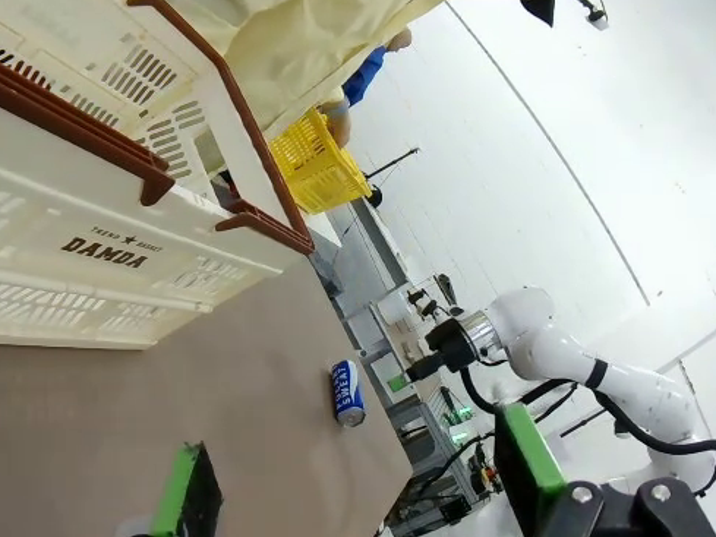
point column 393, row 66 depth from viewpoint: 425.5 centimetres
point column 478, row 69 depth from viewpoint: 405.3 centimetres
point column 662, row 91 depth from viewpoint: 361.2 centimetres
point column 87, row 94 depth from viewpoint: 47.0 centimetres
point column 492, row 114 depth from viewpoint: 398.8 centimetres
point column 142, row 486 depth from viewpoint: 41.0 centimetres
